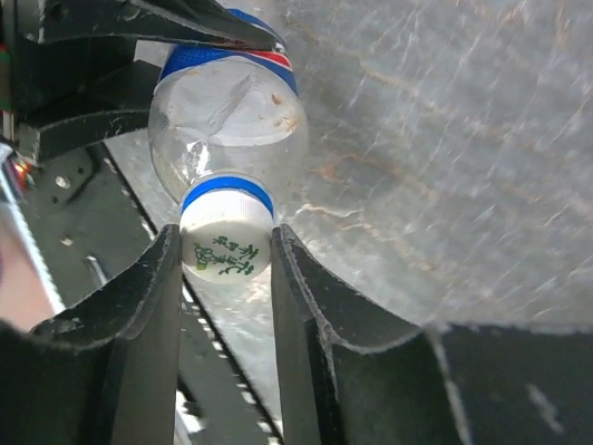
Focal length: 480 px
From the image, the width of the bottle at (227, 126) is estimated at 62 millimeters.
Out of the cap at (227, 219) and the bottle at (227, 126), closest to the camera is the cap.
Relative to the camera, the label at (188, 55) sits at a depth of 224 millimeters.
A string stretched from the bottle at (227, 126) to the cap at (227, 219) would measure 57 millimeters.
